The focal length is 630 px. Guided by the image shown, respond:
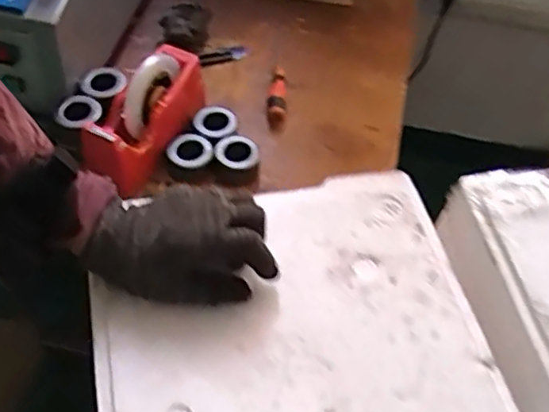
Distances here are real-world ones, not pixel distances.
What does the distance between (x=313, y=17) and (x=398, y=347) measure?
739mm

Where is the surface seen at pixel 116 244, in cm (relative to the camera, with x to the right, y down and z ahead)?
(-11.2, 2.7, 44.2)

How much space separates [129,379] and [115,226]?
0.351 ft

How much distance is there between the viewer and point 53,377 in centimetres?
130.2

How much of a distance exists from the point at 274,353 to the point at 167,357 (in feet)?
0.249

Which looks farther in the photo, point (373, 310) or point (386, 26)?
point (386, 26)

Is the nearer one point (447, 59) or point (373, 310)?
point (373, 310)

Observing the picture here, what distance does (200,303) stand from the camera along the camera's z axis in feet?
1.512

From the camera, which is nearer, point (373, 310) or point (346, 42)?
point (373, 310)

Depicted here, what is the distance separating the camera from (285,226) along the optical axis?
518 millimetres

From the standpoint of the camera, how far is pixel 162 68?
0.806 metres

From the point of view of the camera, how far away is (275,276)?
47.5cm

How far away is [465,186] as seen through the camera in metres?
0.561

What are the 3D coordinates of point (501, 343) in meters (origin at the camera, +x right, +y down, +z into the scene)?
(0.179, 0.109, 0.503)

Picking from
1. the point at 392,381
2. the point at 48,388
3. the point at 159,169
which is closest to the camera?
the point at 392,381

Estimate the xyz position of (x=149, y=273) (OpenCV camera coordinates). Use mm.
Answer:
(-88, 48, 441)

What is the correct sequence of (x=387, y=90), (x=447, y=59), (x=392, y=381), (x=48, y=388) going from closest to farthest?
1. (x=392, y=381)
2. (x=387, y=90)
3. (x=48, y=388)
4. (x=447, y=59)

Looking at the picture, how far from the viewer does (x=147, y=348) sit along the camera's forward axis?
0.442 m

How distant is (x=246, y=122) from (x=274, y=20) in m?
0.250

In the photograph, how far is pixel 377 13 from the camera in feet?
3.531

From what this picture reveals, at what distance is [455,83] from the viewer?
1.619m

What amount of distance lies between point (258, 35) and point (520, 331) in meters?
0.704

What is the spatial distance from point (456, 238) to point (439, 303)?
0.336 feet
